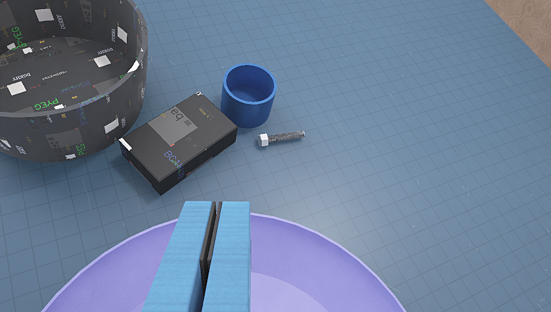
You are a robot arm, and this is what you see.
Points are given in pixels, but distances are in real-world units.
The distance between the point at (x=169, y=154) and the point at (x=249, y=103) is 5.9 cm.
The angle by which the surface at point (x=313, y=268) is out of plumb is 56 degrees.
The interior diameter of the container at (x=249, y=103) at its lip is 3.1 cm.
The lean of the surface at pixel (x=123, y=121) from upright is 8 degrees.
